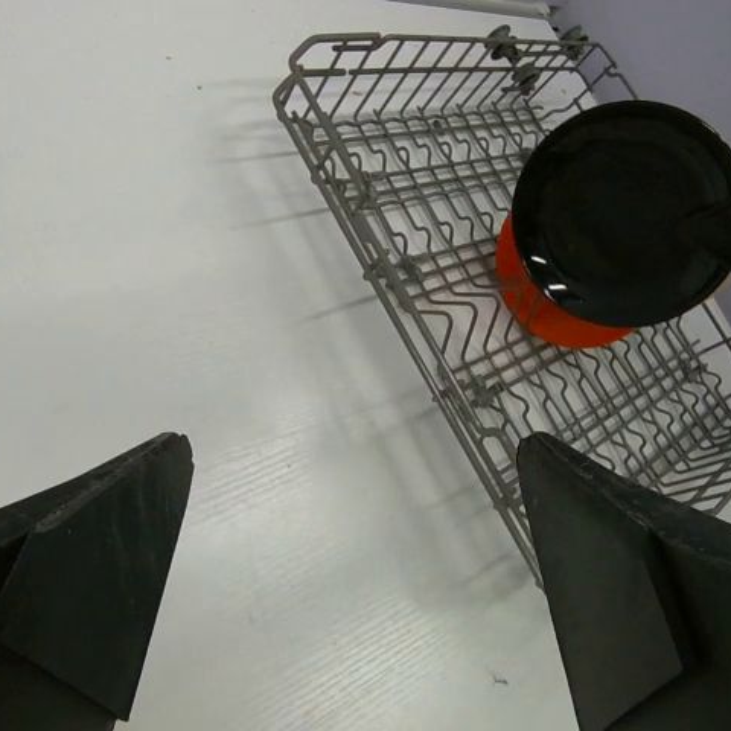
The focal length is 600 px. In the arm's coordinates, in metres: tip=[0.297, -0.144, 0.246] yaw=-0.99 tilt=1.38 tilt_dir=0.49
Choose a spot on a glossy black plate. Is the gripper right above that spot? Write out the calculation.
Glossy black plate: at (614, 178)
Spot straight below the gripper: (181, 571)
Error right in the picture ≈ 0.220 m
Error up in the picture ≈ 0.248 m
Picture right, in the arm's axes = (cos(yaw), sin(yaw)) = (cos(-0.99), sin(-0.99)) = (0.549, -0.836)
Picture up, in the arm's axes = (-sin(yaw), cos(yaw)) = (0.836, 0.549)
Move = error right × picture right + error up × picture up = 0.220 × (0.549, -0.836) + 0.248 × (0.836, 0.549) = (0.328, -0.048) m
New position = tip + move = (0.297, -0.144) + (0.328, -0.048) = (0.625, -0.192) m
Length of the move = √(0.328² + (-0.048)²) = 0.331 m
Lined up (within 0.02 m)? 0.331 ≥ 0.02, so no
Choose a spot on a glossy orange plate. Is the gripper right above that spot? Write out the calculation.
Glossy orange plate: at (550, 323)
Spot straight below the gripper: (181, 571)
Error right in the picture ≈ 0.279 m
Error up in the picture ≈ 0.224 m
Picture right, in the arm's axes = (cos(yaw), sin(yaw)) = (cos(-0.99), sin(-0.99)) = (0.549, -0.836)
Picture up, in the arm's axes = (-sin(yaw), cos(yaw)) = (0.836, 0.549)
Move = error right × picture right + error up × picture up = 0.279 × (0.549, -0.836) + 0.224 × (0.836, 0.549) = (0.340, -0.110) m
New position = tip + move = (0.297, -0.144) + (0.340, -0.110) = (0.637, -0.254) m
Length of the move = √(0.340² + (-0.110)²) = 0.357 m
Lined up (within 0.02 m)? 0.357 ≥ 0.02, so no
